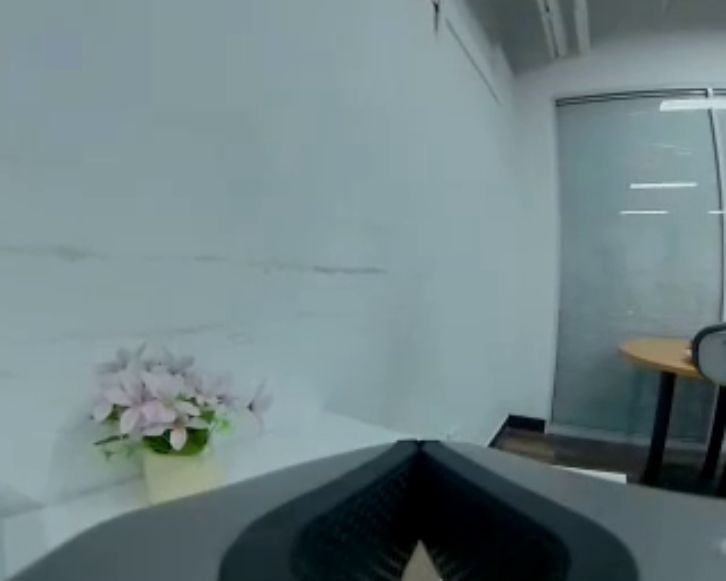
Prompt: What's the distance between the spot at 625,64 and the spot at 357,248?
(1) 53.8 cm (2) 476.0 cm (3) 111.3 cm (4) 230.1 cm
Response: 4

Prompt: What's the straight distance from the spot at 386,355 over to the spot at 248,373?
(1) 4.0 cm (2) 19.3 cm (3) 8.8 cm (4) 42.2 cm
Response: 4

Prompt: Which one's nearer, the spot at 105,253 or the spot at 386,355?
(1) the spot at 386,355 (2) the spot at 105,253
Response: 2

Prompt: Estimate how far from the lens the spot at 248,373 is.
(1) 83.6 cm (2) 57.7 cm (3) 121.3 cm
Response: 2

Prompt: I wonder if the spot at 527,339 is further away from the camera than the spot at 223,434.
(1) No (2) Yes
Response: 2

